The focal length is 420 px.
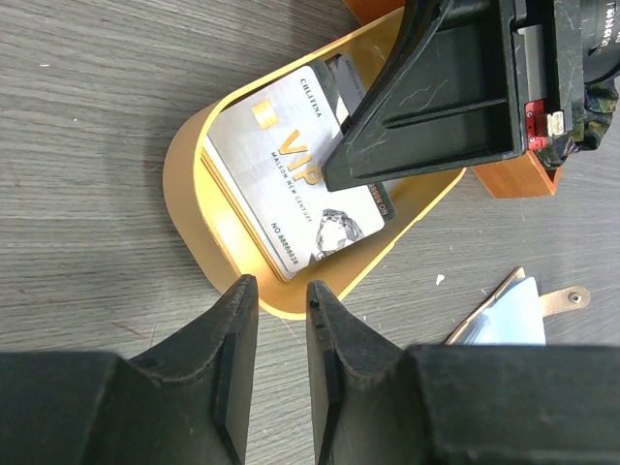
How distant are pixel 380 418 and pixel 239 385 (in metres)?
0.052

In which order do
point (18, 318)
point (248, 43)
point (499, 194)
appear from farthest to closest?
point (499, 194) → point (248, 43) → point (18, 318)

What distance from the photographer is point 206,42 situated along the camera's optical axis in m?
0.196

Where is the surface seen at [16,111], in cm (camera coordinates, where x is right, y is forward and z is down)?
(-10.8, 14.8, -4.5)

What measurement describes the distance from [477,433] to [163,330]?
6.83 inches

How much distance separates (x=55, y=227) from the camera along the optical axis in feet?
0.512

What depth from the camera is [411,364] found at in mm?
35

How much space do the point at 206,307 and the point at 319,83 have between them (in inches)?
4.54

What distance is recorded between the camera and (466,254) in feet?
1.114

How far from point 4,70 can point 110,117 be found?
0.039 metres

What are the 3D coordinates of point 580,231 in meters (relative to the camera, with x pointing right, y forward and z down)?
(0.308, 0.492, -0.002)

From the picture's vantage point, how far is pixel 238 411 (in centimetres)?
8.8

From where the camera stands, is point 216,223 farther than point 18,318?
Yes

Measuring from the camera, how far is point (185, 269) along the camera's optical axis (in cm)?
19.0

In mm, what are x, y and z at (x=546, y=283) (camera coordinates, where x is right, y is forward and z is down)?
(240, 436, 52)

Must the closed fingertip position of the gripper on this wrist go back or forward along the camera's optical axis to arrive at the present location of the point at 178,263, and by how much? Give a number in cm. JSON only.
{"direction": "forward", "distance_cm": 3.9}

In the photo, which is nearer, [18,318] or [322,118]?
[18,318]

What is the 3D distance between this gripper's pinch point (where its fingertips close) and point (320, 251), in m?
0.057

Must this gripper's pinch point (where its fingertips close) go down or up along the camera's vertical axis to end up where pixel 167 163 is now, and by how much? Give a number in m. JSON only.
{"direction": "up", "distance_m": 0.048}

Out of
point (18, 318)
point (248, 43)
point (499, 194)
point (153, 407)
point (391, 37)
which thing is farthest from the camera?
point (499, 194)

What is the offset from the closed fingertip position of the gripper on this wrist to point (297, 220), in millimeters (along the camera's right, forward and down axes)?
(5, 48, -24)

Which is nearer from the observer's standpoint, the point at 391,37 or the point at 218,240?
the point at 218,240

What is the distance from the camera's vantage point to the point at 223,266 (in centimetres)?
16.4

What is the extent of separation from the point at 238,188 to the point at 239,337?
0.105 meters

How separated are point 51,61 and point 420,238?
24.1cm

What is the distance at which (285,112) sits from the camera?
0.183 meters

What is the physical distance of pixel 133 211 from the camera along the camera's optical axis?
0.175 metres
